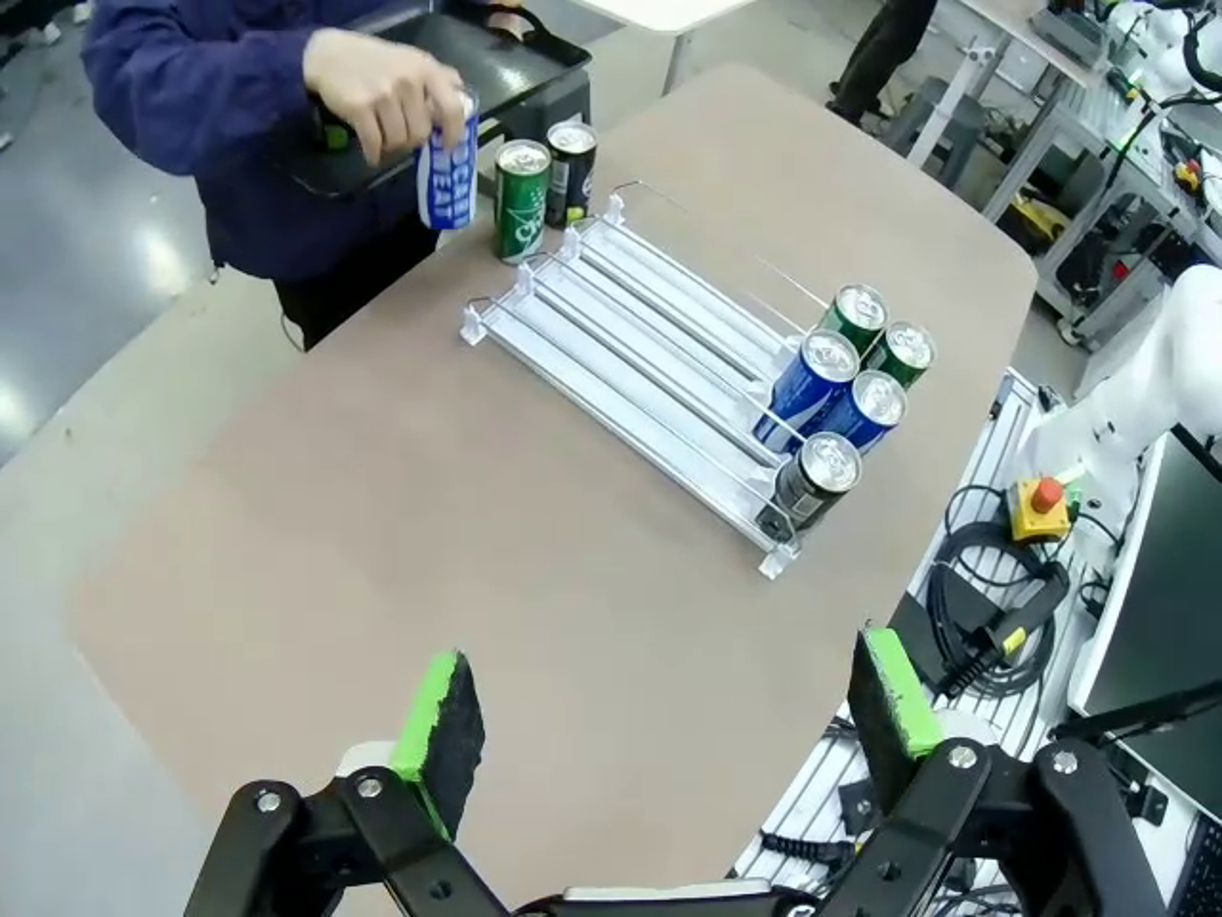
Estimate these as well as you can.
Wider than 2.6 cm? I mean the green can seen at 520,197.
Yes
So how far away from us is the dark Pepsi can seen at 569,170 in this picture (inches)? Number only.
26.0
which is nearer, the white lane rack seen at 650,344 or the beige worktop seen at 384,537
beige worktop
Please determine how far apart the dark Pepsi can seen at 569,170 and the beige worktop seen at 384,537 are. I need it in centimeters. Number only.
40.2
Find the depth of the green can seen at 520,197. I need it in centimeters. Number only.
62.4
